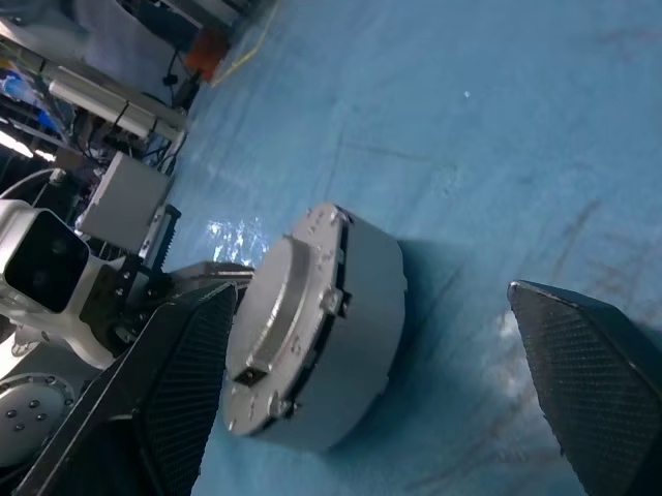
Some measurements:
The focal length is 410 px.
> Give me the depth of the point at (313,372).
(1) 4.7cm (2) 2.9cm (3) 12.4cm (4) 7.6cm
(3) 12.4cm
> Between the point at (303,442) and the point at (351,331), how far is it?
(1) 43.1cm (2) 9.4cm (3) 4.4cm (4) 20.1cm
(3) 4.4cm
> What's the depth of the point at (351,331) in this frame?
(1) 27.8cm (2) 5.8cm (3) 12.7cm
(3) 12.7cm
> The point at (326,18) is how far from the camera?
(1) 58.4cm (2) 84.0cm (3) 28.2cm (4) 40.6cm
(4) 40.6cm
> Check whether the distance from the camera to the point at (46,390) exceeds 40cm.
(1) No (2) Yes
(1) No
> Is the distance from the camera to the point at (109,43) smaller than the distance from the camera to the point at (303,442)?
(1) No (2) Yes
(1) No
